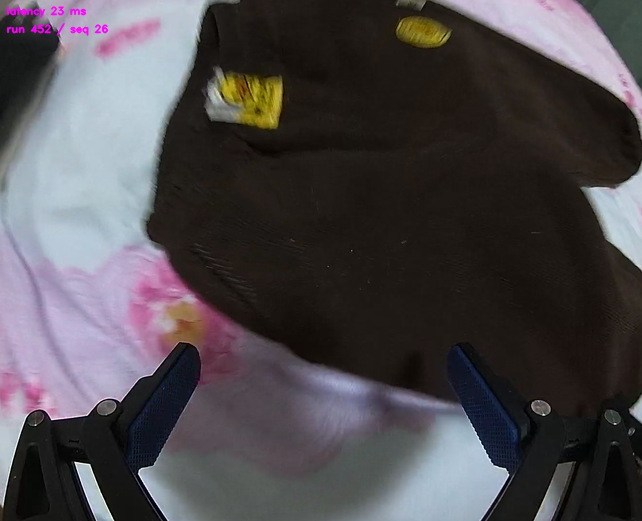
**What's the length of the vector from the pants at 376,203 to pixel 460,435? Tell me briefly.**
Straight line: 15.3 centimeters.

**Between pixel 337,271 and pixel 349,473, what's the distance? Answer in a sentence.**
I'd say 11.9 centimeters.

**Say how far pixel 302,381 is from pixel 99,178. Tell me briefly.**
Straight line: 17.5 centimeters.

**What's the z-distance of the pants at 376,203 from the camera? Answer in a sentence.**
The camera is 15.5 centimeters from the pants at 376,203.

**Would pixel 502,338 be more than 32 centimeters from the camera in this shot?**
no

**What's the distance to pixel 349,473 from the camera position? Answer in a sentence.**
Its depth is about 14.0 centimeters.

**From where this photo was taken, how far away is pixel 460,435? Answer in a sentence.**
It's roughly 14.8 centimeters from the lens.

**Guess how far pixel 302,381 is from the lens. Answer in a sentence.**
Pixel 302,381 sits about 14.7 centimeters away.

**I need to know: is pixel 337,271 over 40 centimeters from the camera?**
no

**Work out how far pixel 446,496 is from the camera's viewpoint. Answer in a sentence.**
It's 13.8 centimeters away.

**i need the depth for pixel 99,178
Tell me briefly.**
Roughly 14.7 centimeters from the viewpoint.

